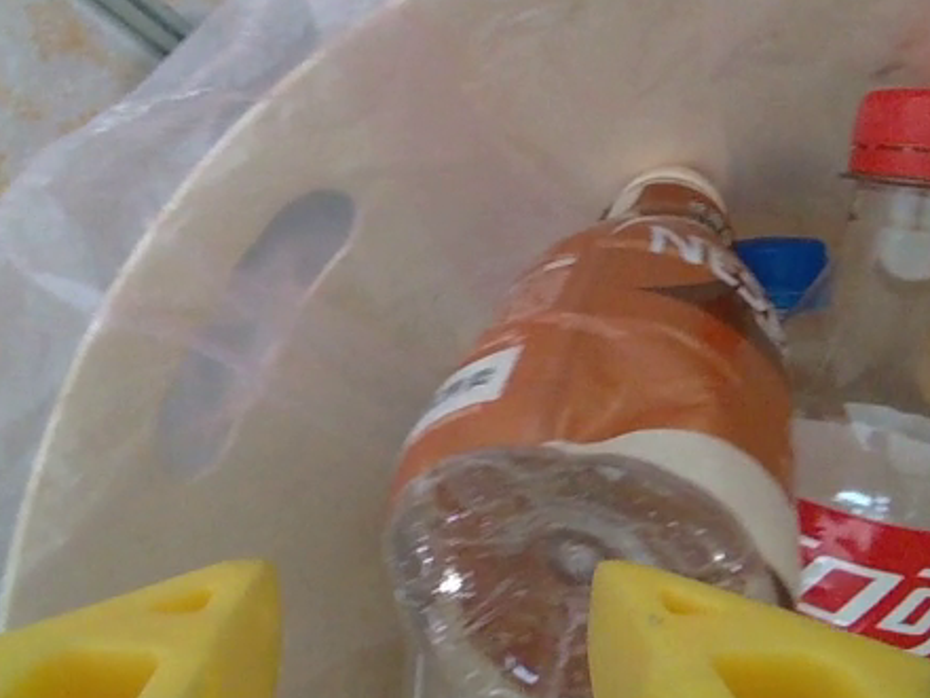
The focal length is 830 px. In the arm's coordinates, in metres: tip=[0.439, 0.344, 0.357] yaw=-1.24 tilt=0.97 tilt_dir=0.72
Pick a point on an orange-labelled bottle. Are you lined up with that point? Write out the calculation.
Orange-labelled bottle: pixel (616, 379)
Going straight down, the gripper lands at: (543, 609)
Error right in the picture ≈ 0.015 m
Error up in the picture ≈ 0.031 m
Picture right, in the arm's axes = (cos(yaw), sin(yaw)) = (cos(-1.24), sin(-1.24)) = (0.325, -0.946)
Picture up, in the arm's axes = (-sin(yaw), cos(yaw)) = (0.946, 0.325)
Move = error right * picture right + error up * picture up = 0.015 * (0.325, -0.946) + 0.031 * (0.946, 0.325) = (0.034, -0.004) m
Goal = tip + move = (0.439, 0.344) + (0.034, -0.004) = (0.473, 0.340) m
Distance to move = sqrt(0.034^2 + (-0.004)^2) = 0.034 m
Lined up (within 0.02 m)? 0.034 >= 0.02, so no
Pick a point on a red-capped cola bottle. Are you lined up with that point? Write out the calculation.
Red-capped cola bottle: pixel (922, 421)
Going straight down, the gripper lands at: (543, 609)
Error right in the picture ≈ 0.055 m
Error up in the picture ≈ 0.034 m
Picture right, in the arm's axes = (cos(yaw), sin(yaw)) = (cos(-1.24), sin(-1.24)) = (0.325, -0.946)
Picture up, in the arm's axes = (-sin(yaw), cos(yaw)) = (0.946, 0.325)
Move = error right * picture right + error up * picture up = 0.055 * (0.325, -0.946) + 0.034 * (0.946, 0.325) = (0.050, -0.041) m
Goal = tip + move = (0.439, 0.344) + (0.050, -0.041) = (0.489, 0.303) m
Distance to move = sqrt(0.050^2 + (-0.041)^2) = 0.065 m
Lined up (within 0.02 m)? 0.065 >= 0.02, so no
